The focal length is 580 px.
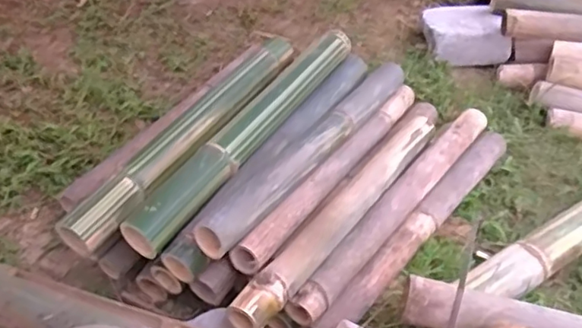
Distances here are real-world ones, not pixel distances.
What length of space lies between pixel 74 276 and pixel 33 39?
2.252 feet

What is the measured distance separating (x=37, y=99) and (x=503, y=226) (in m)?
0.981

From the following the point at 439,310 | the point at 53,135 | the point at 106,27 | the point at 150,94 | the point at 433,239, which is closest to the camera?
the point at 439,310

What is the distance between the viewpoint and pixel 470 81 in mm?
1438

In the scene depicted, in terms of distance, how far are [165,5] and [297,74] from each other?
2.264 ft

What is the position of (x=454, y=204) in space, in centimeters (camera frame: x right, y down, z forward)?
(30.2, 7.4, 107.2)

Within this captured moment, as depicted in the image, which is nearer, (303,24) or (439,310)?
(439,310)

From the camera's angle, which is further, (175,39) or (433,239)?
(175,39)

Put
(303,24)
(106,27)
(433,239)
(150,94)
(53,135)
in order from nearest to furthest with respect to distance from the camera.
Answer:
1. (433,239)
2. (53,135)
3. (150,94)
4. (106,27)
5. (303,24)

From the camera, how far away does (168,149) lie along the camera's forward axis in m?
0.954

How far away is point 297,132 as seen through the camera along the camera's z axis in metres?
1.025

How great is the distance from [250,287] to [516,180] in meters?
0.677

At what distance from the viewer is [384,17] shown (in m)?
1.682

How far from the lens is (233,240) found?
80.8 cm

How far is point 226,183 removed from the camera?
0.920 metres

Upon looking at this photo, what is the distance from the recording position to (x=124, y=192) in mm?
886

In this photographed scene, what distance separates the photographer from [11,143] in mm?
1107

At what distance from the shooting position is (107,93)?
122.3cm

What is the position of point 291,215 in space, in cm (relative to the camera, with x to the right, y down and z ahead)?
(0.1, 8.0, 89.9)

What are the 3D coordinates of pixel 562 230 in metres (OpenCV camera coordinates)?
(0.475, 0.117, 1.020)

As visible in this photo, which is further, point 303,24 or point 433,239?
point 303,24

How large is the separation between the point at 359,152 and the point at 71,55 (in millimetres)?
734

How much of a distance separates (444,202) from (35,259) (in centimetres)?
73.1
